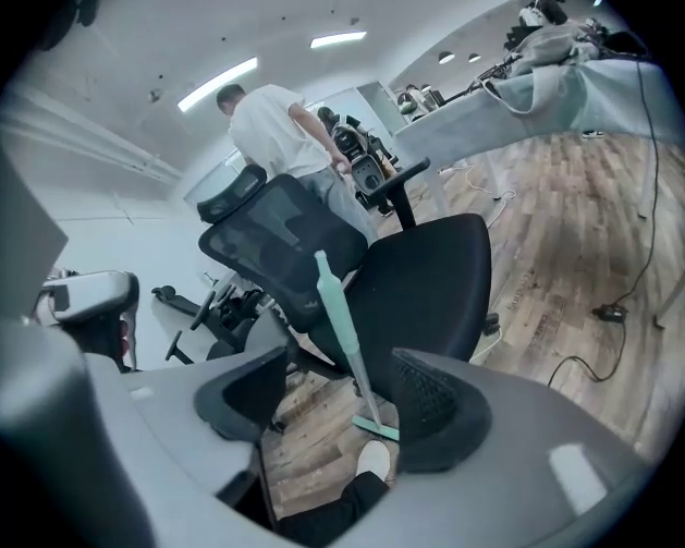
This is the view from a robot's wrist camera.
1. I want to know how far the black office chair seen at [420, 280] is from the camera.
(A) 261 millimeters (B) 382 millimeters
B
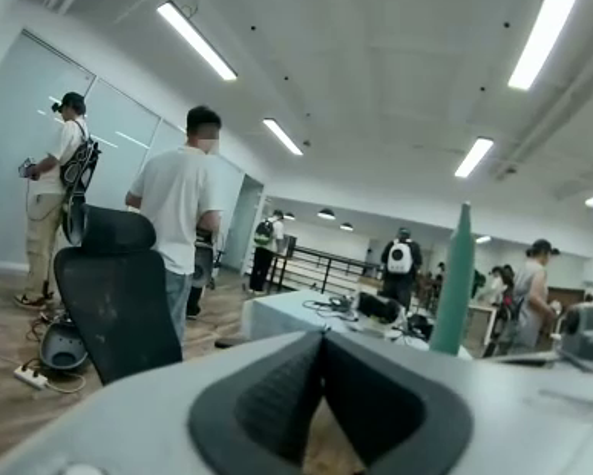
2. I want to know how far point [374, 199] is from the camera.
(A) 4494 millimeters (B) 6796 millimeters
A
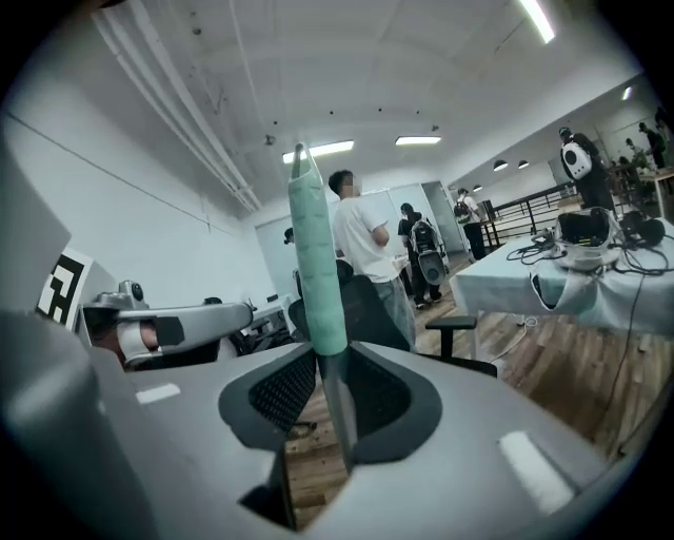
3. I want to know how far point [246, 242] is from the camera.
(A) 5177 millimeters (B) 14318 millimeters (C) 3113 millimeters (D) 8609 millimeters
C
